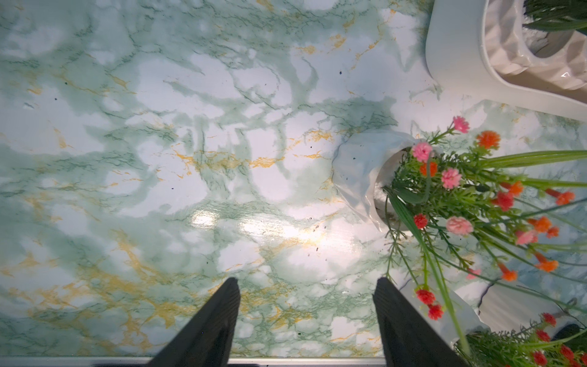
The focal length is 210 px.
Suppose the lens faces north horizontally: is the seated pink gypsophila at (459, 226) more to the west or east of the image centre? east
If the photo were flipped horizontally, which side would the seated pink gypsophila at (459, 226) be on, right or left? left
